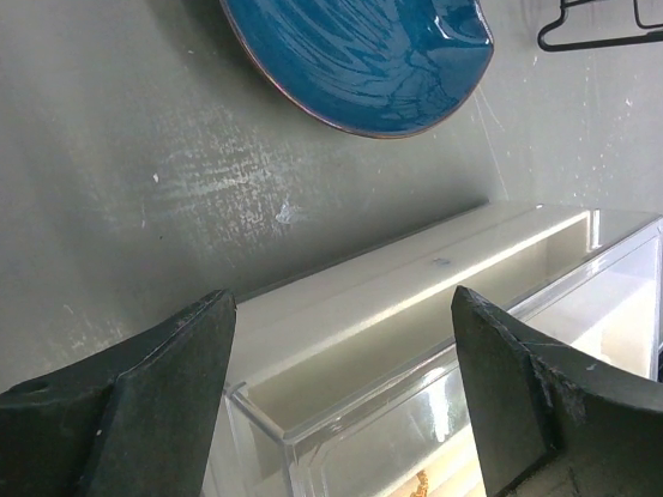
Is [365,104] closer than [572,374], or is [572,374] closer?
[572,374]

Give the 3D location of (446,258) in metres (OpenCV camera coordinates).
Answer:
(0.058, 0.005, 0.234)

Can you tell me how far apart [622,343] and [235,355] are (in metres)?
0.25

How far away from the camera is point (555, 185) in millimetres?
366

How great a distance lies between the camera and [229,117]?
19.8 cm

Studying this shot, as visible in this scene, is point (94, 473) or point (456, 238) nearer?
point (94, 473)

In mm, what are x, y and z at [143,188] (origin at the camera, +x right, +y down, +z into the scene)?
(-73, -23, 182)

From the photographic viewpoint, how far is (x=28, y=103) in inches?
6.12

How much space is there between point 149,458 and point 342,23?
0.636 ft

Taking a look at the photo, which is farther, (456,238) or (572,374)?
(456,238)

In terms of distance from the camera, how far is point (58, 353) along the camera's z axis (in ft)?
0.57

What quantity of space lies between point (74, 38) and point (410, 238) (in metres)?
0.18

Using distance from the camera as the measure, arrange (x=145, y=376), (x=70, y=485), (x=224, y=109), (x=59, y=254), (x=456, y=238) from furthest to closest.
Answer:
(x=456, y=238) > (x=224, y=109) > (x=59, y=254) > (x=145, y=376) > (x=70, y=485)

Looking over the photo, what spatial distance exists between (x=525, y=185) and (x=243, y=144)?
8.89 inches

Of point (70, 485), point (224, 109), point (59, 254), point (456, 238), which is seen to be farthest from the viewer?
point (456, 238)

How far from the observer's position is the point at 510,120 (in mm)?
316

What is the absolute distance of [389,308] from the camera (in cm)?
19.2

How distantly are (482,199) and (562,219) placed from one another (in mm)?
60

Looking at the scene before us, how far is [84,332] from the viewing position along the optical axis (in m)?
0.18

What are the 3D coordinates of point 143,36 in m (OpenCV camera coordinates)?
(-0.070, -0.079, 0.173)

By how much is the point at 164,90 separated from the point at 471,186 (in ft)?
0.65

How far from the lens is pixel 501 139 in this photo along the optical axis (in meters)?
0.31

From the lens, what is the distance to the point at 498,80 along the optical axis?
30.3cm
